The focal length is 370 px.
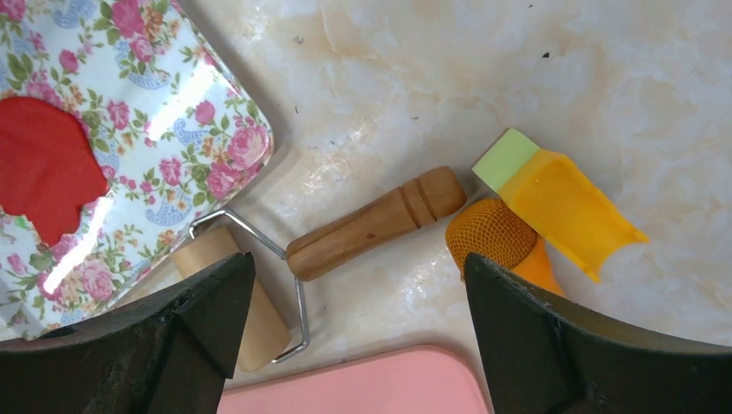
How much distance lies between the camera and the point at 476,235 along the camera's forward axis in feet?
0.648

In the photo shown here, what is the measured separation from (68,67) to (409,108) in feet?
0.799

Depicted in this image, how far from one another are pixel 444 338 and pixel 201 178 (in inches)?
8.01

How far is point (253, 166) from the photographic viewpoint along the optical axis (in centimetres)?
25.2

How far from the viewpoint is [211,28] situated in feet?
0.782

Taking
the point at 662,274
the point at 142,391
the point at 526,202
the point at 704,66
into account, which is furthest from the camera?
the point at 662,274

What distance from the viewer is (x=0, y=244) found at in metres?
0.314

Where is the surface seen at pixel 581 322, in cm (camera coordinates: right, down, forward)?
(4.7, 2.5, 8.0)

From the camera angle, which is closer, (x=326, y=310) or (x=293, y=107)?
(x=293, y=107)

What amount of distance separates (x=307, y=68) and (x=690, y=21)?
211mm

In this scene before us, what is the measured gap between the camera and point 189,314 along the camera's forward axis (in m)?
0.094

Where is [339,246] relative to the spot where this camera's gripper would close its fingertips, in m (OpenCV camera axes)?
(-0.012, 0.002, 0.079)

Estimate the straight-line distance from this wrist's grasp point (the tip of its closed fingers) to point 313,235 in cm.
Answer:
9.3

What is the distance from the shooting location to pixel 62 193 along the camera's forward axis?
0.933 ft

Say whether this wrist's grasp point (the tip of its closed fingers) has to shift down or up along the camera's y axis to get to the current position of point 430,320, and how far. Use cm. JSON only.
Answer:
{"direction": "down", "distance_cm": 5.6}

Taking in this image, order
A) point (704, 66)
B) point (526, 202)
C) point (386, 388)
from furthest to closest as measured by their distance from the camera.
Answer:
point (386, 388) > point (704, 66) > point (526, 202)

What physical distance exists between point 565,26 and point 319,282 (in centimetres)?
21.9

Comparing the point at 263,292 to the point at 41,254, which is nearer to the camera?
the point at 263,292

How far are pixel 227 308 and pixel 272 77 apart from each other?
0.549 ft

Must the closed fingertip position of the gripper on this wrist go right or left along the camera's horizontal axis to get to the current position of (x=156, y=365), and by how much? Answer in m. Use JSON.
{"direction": "left", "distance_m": 0.041}

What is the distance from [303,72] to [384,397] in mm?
233

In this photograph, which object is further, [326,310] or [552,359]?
[326,310]

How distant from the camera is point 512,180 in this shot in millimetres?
190

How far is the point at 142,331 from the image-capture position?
0.076 metres

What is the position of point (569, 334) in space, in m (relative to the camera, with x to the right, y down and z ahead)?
(0.041, 0.025, 0.074)

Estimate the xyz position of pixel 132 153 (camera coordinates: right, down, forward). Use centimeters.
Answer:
(-16.9, -4.1, 26.7)

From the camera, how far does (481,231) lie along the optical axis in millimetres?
197
